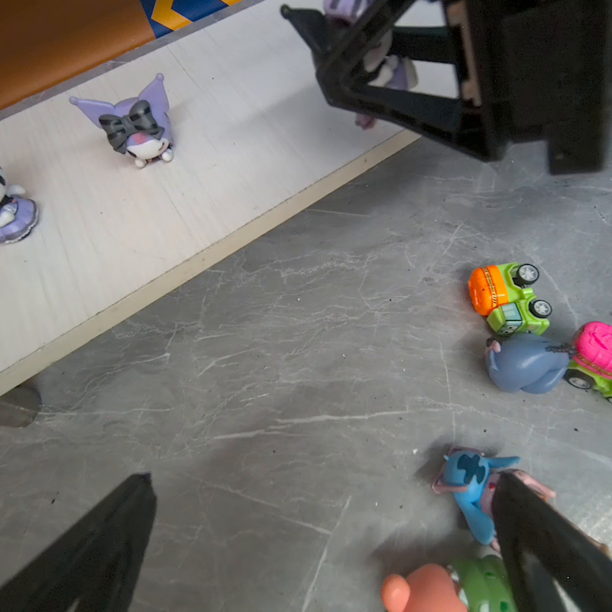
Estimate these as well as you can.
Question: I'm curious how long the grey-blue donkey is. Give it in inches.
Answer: 1.9in

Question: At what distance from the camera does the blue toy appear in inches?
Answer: 7.1in

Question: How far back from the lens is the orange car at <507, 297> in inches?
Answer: 8.9in

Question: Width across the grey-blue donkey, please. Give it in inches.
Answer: 1.3in

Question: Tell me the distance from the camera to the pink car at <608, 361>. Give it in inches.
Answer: 7.7in

